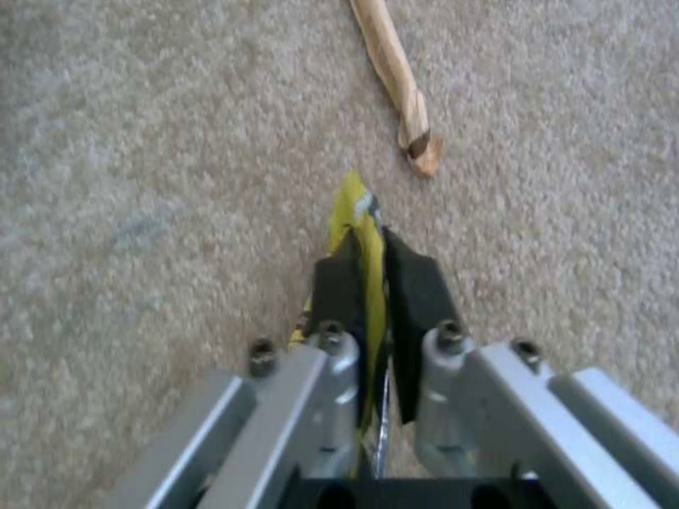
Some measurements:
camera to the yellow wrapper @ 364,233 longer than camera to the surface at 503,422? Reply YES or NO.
YES

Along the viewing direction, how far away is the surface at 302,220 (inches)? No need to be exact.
6 in

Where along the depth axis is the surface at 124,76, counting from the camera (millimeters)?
170 mm

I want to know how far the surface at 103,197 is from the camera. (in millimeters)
149 mm

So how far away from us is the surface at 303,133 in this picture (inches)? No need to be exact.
7 in

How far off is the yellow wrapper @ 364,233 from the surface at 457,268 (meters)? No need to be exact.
0.05 m

